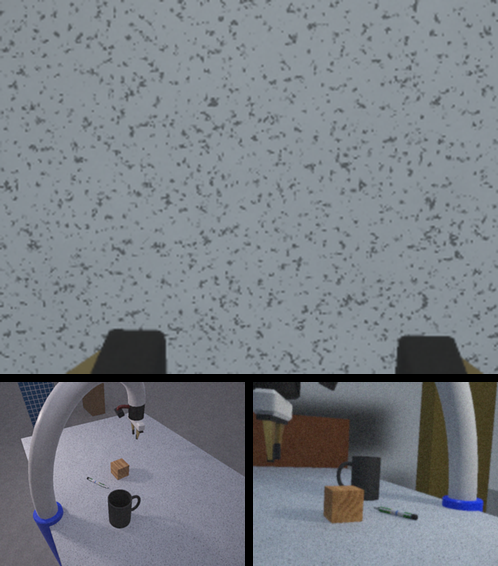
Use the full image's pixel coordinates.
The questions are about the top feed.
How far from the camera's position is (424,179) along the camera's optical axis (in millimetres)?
211

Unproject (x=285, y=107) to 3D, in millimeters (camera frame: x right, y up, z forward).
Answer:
(10, 21, 207)

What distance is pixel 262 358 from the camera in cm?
23.5

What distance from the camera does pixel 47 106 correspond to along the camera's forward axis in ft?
0.698

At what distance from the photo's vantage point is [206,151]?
0.700ft

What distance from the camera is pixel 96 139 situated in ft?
0.705

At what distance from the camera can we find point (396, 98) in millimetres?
204

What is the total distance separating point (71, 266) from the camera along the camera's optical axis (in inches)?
9.00

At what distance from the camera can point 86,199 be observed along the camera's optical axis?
22.1 centimetres

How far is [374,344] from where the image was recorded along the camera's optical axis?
0.230 meters
